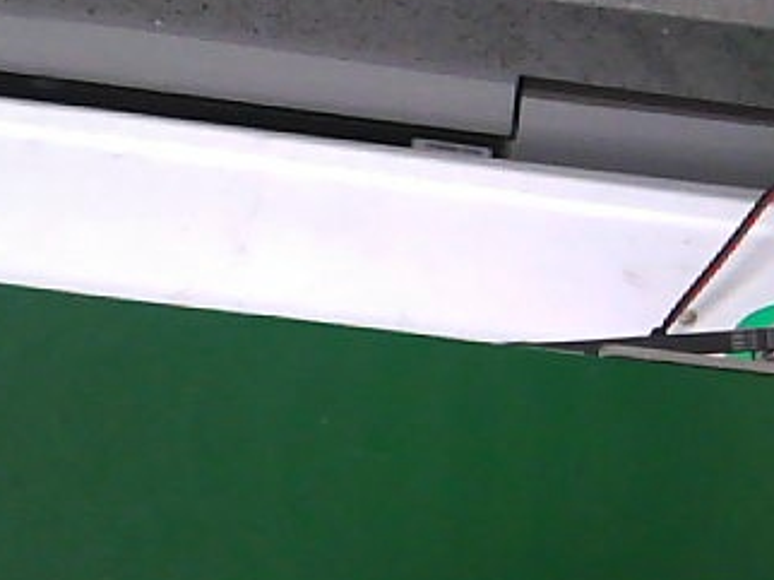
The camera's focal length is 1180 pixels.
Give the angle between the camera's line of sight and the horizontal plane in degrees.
44
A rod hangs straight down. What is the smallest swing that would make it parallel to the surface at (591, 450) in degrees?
89
